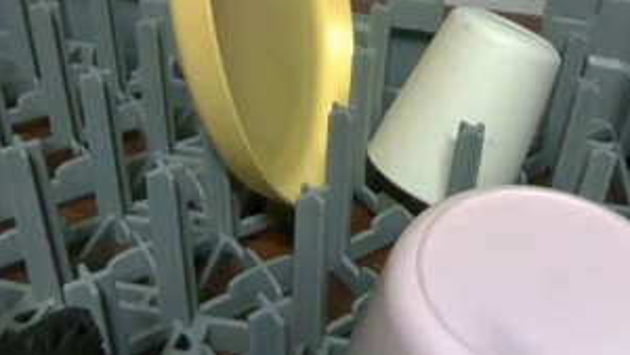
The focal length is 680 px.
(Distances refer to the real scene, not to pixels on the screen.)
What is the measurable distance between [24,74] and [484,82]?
0.966 feet

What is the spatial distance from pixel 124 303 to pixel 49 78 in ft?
0.50

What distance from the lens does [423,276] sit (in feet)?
0.68

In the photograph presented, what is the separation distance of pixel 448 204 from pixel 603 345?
69 millimetres

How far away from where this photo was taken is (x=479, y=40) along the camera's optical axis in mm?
297

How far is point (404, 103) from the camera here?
323 millimetres

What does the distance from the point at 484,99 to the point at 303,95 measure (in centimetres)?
9.8

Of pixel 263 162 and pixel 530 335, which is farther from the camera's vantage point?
pixel 263 162

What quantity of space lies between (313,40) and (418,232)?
184 mm

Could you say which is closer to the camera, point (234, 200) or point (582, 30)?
point (234, 200)

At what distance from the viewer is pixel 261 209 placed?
13.97 inches

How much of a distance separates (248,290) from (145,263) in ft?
0.16

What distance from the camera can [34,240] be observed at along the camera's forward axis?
0.28 meters

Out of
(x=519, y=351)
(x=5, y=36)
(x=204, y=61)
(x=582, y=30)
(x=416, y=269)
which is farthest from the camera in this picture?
(x=5, y=36)

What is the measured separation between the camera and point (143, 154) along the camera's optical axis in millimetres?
382

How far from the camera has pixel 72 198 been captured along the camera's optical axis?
373 mm

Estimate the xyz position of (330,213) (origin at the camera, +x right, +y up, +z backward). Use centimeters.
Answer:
(0.8, -1.5, -30.9)

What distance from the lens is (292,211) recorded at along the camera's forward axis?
0.35 meters

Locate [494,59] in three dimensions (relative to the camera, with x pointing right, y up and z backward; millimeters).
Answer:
(80, 52, -295)

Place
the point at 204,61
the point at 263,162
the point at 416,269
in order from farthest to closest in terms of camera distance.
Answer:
1. the point at 263,162
2. the point at 204,61
3. the point at 416,269

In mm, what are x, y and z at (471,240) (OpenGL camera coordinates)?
(50, -20, -217)

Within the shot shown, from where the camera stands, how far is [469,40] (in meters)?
0.30

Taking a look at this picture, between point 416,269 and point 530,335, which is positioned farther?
point 416,269
